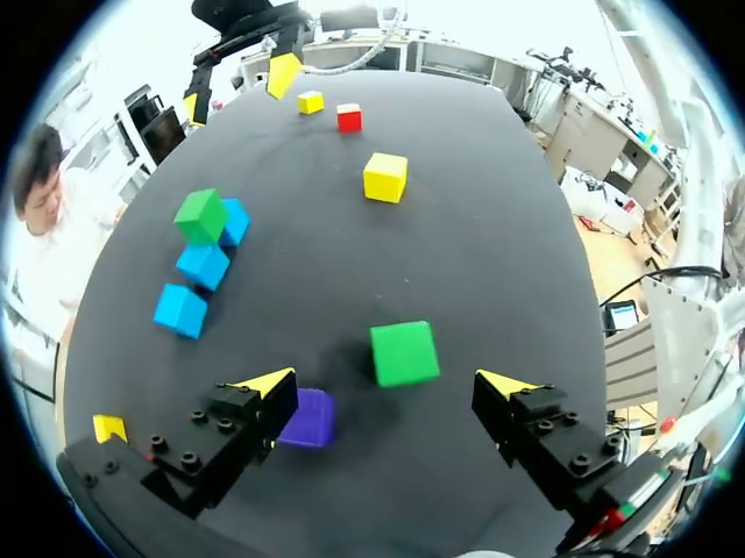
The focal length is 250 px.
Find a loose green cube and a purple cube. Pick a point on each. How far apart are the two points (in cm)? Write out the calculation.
Loose green cube: at (404, 355), depth ≈ 11.9 cm
Purple cube: at (309, 416), depth ≈ 10.3 cm
Difference in the image plane ≈ 5.5 cm
Depth difference = 11.9 - 10.3 = 1.6 cm
Distance = √(difference in the image plane² + depth difference²) = √(5.5² + 1.6²) = 5.7 cm
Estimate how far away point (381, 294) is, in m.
0.17
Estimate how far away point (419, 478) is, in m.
0.11
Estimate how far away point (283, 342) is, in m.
0.15
